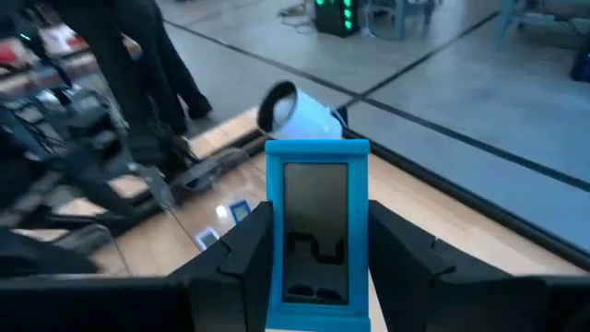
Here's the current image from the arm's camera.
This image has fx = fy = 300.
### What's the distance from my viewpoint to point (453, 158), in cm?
180.2

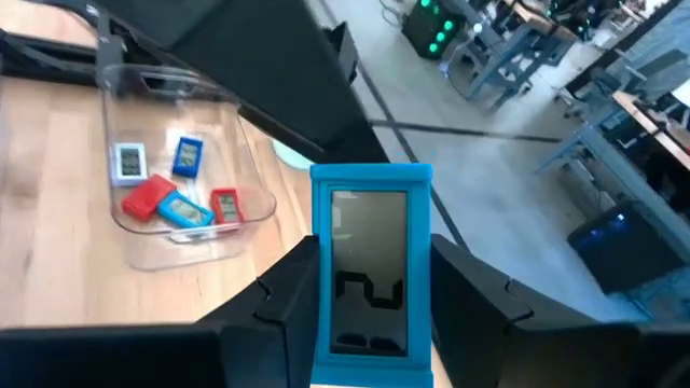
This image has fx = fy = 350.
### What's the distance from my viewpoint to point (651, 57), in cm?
415.4

